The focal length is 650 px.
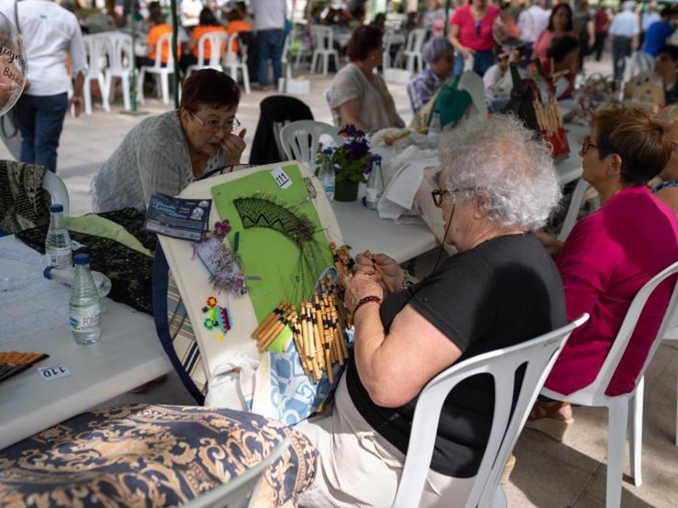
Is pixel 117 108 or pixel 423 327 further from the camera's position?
pixel 117 108

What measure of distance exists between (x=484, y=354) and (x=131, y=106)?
834 cm

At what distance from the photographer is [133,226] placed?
241 centimetres

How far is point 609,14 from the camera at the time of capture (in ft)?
61.2

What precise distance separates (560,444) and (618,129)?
1271mm

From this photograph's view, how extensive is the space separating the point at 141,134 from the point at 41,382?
147 centimetres

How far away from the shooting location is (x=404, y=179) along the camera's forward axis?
2669mm

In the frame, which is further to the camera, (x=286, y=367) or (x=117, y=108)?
(x=117, y=108)

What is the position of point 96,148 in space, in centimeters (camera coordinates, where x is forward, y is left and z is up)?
(672, 253, 111)

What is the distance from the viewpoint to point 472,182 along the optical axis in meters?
1.66

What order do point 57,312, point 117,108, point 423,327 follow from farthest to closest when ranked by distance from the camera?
point 117,108
point 57,312
point 423,327

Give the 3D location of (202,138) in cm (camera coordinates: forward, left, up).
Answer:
(269, 57, 48)

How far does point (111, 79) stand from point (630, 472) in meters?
8.18

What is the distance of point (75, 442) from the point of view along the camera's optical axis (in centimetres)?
137

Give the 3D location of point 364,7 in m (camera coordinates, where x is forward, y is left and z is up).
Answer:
(15.22, -0.60, 5.80)

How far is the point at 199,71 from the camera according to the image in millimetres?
2638

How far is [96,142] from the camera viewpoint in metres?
6.94

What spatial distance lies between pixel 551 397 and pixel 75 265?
1.56m

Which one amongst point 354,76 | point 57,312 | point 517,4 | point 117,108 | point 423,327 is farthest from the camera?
point 517,4

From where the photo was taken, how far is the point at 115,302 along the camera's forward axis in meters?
1.86

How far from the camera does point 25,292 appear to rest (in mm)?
1882

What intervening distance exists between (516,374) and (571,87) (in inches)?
197

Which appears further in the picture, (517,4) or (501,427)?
(517,4)
